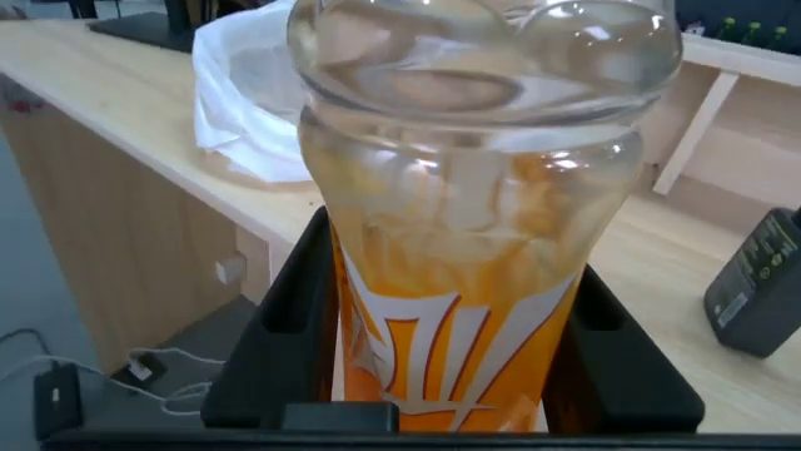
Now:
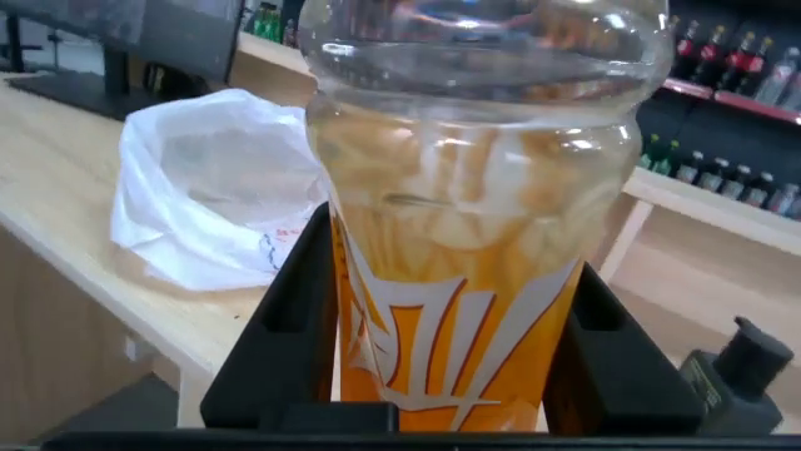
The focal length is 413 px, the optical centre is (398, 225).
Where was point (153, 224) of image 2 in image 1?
[230, 128]
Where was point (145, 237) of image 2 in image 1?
[225, 139]
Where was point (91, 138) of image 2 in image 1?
[166, 68]
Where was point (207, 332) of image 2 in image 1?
[287, 215]
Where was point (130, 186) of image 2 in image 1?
[206, 95]
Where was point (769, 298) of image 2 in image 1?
out of view
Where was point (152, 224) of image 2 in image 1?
[229, 128]
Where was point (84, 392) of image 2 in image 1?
[189, 309]
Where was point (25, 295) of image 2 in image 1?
[133, 224]
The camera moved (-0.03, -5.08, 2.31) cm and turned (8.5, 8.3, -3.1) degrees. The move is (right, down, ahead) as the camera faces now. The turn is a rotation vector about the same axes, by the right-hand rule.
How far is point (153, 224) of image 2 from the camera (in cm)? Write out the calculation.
Match in image 1: (230, 128)
Lens distortion: small
Corrected for the turn = (230, 128) rotated by (-8.5, -8.3, 3.1) degrees = (165, 175)
Shift in y = 175 - 224 = -49 px
Pixels from centre = 175 - 225 = -50 px
Depth = (focal length * move down - pixels from centre * move ahead) / shift = (413 * (-5.08) - (-50) * 2.31) / (-49) = (-2098.04 - (-115.5)) / (-49) = -1982.54 / (-49) = 40.5 cm
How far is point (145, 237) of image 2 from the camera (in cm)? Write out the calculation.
Match in image 1: (225, 139)
Lens distortion: small
Corrected for the turn = (225, 139) rotated by (-8.5, -8.3, 3.1) degrees = (158, 186)
Shift in y = 186 - 237 = -51 px
Pixels from centre = 186 - 225 = -39 px
Depth = (focal length * move down - pixels from centre * move ahead) / shift = (413 * (-5.08) - (-39) * 2.31) / (-51) = (-2098.04 - (-90.09)) / (-51) = -2007.95 / (-51) = 39.4 cm
